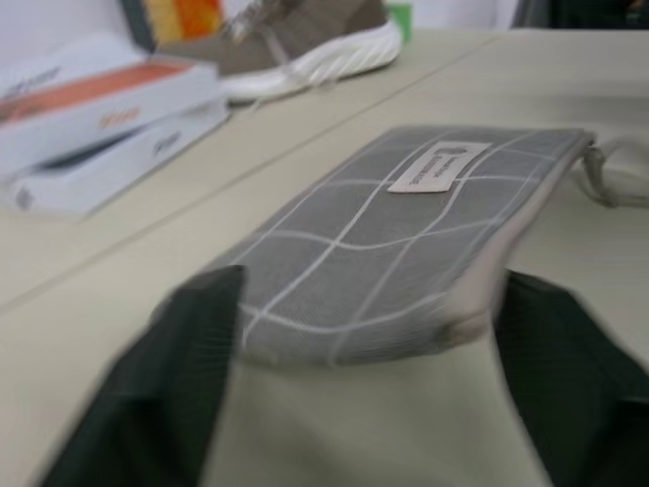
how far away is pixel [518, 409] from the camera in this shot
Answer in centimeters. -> 8.1
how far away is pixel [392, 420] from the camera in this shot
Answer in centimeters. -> 10.8
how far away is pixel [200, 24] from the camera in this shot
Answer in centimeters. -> 50.0
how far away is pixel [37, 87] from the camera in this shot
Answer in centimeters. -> 34.8
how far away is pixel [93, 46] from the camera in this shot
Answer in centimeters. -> 39.3
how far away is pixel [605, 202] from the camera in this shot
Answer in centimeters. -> 18.6
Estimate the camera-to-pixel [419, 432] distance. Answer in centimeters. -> 10.4
